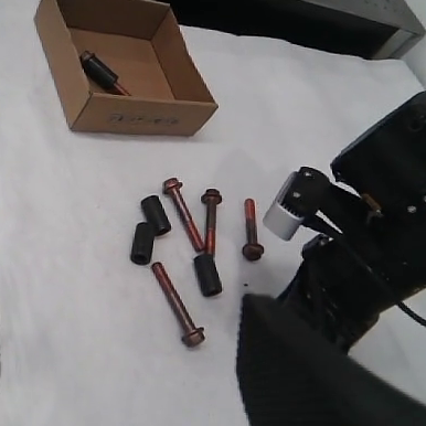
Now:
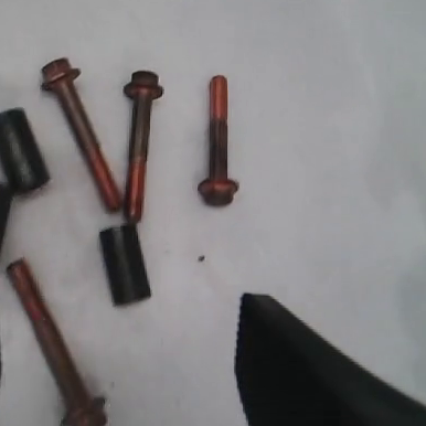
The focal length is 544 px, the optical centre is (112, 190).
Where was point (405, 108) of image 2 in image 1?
hidden
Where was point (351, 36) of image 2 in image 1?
hidden
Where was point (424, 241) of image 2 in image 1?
hidden
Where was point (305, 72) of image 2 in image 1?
hidden
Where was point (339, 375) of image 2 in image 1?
on the gripper
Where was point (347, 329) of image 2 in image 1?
hidden
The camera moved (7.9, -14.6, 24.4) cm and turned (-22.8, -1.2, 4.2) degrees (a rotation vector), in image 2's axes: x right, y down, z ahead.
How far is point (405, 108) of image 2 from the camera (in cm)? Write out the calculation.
Match in image 1: hidden, so can't triangulate
Depth ≈ 31.6 cm
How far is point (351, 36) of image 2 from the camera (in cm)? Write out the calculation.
Match in image 1: hidden, so can't triangulate
Depth ≈ 31.5 cm
